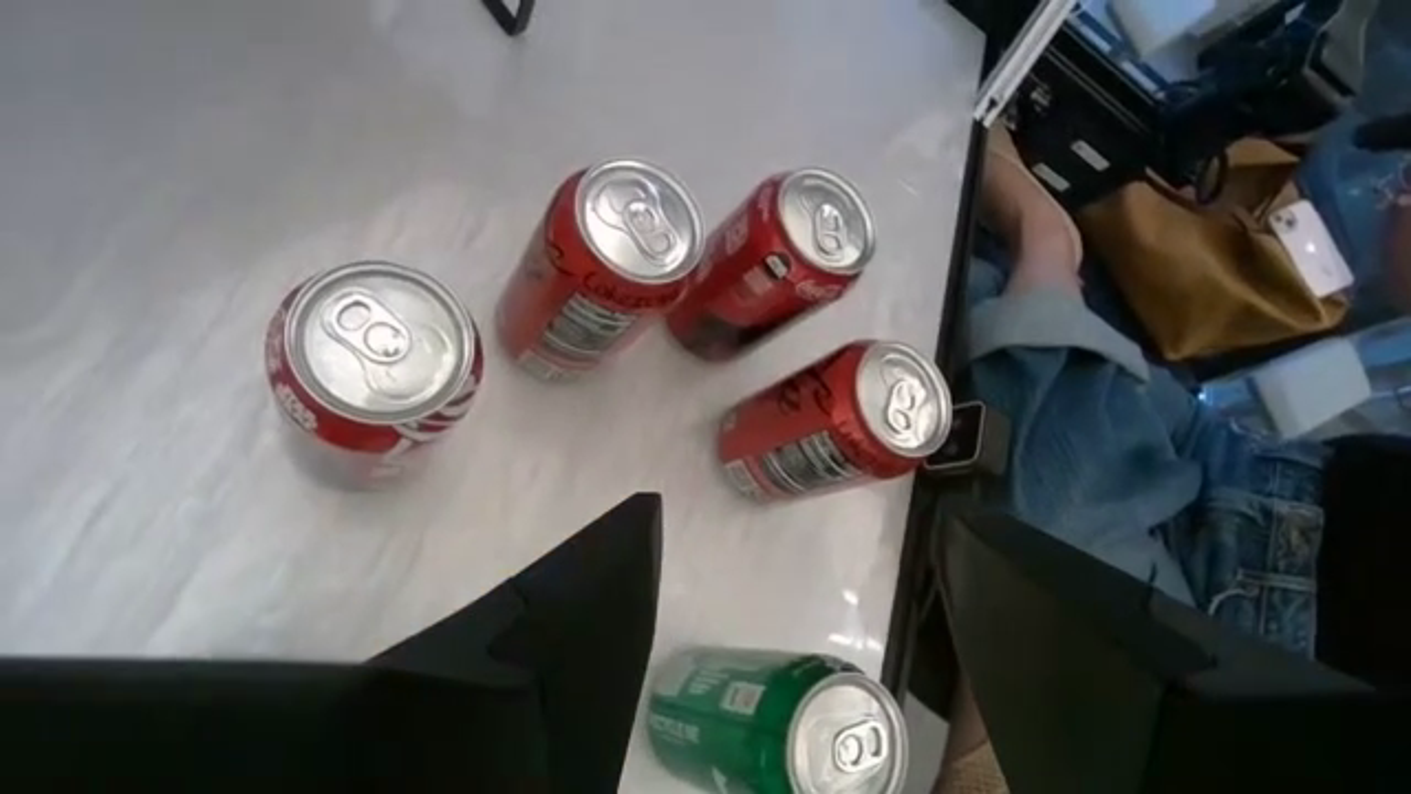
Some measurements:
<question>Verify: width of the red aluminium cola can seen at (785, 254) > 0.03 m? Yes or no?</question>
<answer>yes</answer>
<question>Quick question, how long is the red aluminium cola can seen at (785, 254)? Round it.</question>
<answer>0.12 m</answer>
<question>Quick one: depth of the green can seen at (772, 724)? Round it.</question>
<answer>0.26 m</answer>
